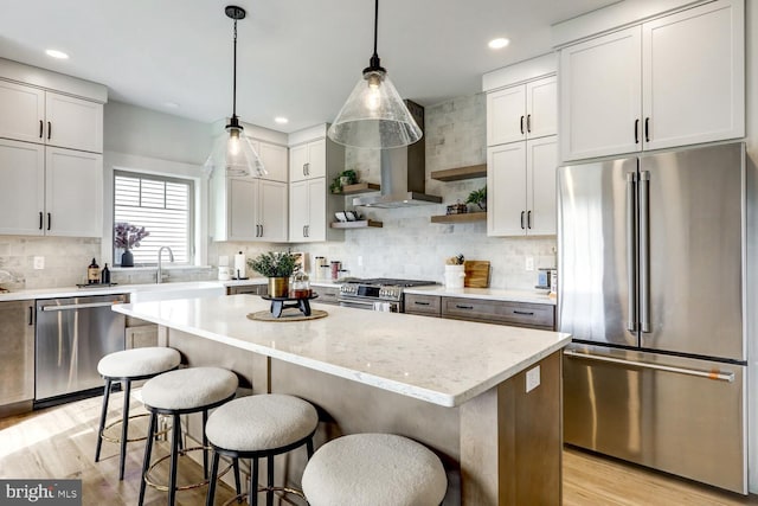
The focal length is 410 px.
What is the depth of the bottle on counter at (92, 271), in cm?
397.1
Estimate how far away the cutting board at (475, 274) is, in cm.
396.5
